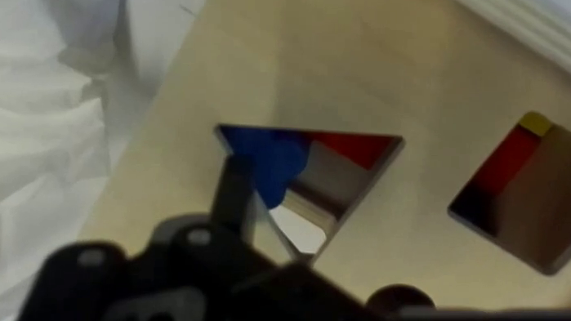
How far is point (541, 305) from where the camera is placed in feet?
0.539

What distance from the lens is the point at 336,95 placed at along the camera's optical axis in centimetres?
14.7

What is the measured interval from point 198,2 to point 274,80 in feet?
0.468

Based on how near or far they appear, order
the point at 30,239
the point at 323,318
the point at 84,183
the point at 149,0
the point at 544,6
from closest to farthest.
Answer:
1. the point at 323,318
2. the point at 544,6
3. the point at 149,0
4. the point at 84,183
5. the point at 30,239

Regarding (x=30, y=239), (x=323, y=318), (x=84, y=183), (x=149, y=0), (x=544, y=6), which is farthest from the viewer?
(x=30, y=239)

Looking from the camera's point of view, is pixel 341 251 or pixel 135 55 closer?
pixel 341 251

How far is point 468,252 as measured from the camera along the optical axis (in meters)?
0.161

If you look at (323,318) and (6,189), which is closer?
(323,318)

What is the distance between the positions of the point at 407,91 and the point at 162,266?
0.070m

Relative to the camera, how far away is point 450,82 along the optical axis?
5.57 inches

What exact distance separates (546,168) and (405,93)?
0.047 m

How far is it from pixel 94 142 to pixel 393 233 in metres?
0.160

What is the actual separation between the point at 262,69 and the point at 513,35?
5.8 centimetres

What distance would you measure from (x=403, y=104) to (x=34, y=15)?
17.6 cm

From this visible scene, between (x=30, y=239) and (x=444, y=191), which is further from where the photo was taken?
(x=30, y=239)

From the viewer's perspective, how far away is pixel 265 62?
14.5 centimetres

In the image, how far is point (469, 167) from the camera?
0.494 feet

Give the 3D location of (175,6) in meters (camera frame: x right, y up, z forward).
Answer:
(-0.051, 0.072, 0.275)

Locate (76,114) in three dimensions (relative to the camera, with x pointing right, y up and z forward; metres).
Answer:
(-0.095, 0.021, 0.274)

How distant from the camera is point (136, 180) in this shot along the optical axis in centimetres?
16.3

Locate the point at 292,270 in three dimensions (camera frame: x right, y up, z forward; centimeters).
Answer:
(0.1, -1.8, 10.0)

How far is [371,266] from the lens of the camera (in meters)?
0.166

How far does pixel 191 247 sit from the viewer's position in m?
0.115
